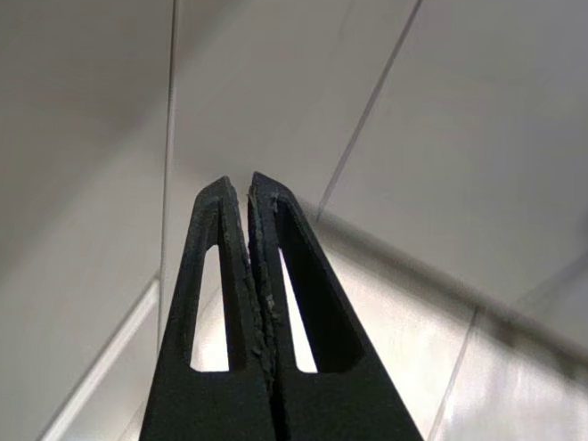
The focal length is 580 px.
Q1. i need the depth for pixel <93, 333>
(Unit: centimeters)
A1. 37.0 centimeters.

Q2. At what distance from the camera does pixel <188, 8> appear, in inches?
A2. 10.4 inches.

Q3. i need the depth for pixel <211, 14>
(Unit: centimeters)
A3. 29.2 centimeters.

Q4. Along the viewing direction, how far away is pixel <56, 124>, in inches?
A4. 8.3 inches.

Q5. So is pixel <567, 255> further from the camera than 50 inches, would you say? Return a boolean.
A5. False

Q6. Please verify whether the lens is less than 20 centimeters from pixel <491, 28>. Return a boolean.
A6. False

